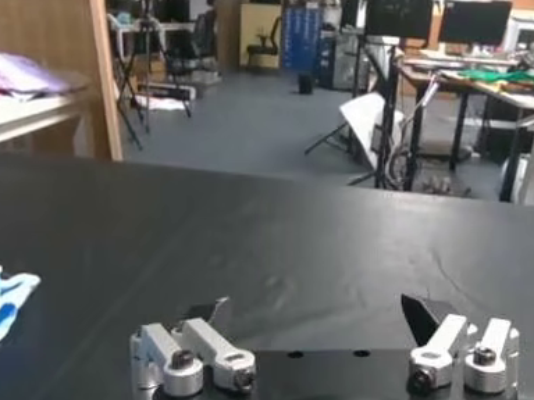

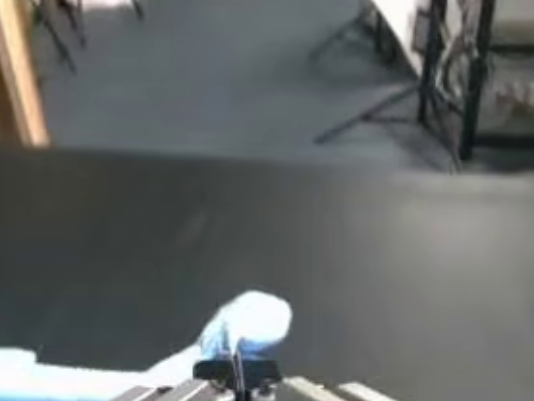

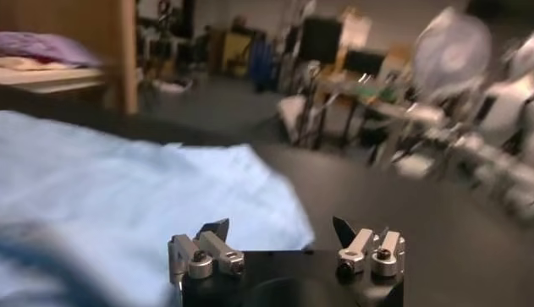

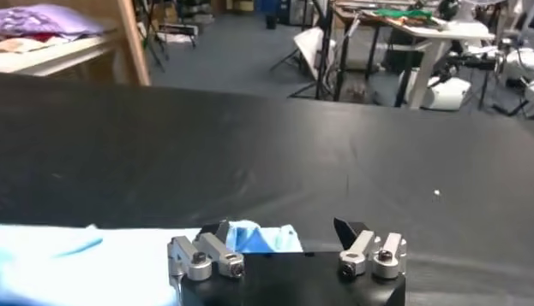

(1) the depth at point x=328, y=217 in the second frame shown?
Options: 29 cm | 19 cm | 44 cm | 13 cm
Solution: 44 cm
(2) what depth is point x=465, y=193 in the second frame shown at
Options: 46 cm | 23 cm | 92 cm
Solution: 46 cm
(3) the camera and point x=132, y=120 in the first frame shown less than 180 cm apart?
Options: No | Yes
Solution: No
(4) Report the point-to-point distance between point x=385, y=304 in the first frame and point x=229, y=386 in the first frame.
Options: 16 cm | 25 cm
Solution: 25 cm
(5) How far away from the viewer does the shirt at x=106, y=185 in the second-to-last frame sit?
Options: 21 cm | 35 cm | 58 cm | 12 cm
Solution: 35 cm
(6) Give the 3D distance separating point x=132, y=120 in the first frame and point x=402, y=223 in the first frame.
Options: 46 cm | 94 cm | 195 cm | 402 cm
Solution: 402 cm
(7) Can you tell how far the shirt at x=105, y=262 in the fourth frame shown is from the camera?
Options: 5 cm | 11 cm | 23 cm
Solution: 23 cm
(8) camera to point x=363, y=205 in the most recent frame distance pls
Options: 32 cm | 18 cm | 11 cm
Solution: 32 cm
